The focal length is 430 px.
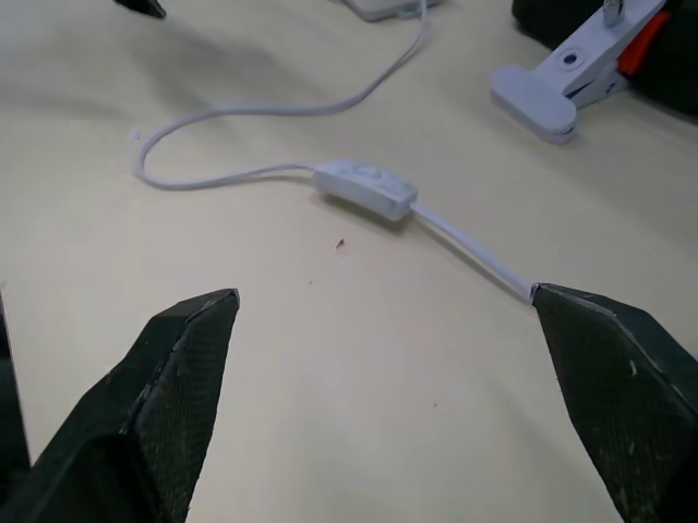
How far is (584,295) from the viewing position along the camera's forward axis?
0.085m

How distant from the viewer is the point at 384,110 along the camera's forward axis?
318mm

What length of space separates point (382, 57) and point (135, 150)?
21.3 centimetres

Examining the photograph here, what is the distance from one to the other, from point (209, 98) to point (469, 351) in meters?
0.260

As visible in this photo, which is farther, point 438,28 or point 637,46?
point 438,28

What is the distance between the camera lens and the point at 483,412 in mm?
175

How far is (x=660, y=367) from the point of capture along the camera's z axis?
62 millimetres

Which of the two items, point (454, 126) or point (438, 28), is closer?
point (454, 126)

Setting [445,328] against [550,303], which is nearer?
[550,303]

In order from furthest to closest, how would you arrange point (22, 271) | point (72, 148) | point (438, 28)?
point (438, 28)
point (72, 148)
point (22, 271)

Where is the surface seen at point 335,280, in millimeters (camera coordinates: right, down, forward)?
(-4, 10, 225)

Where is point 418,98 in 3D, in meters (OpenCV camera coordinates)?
(0.057, -0.125, 0.328)

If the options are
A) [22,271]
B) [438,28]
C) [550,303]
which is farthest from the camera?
[438,28]

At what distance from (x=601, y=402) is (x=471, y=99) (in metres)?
0.298

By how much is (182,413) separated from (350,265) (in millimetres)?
166

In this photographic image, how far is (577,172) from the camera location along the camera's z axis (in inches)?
10.81

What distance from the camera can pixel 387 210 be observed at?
23.8 centimetres

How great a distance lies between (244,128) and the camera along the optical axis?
302 mm

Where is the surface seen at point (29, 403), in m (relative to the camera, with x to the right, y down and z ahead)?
(-0.138, 0.063, 0.188)

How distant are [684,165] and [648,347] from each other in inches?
11.14

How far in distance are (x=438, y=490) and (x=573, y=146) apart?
0.244 m

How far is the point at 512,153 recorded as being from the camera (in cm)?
28.8

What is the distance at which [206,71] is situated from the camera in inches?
13.59
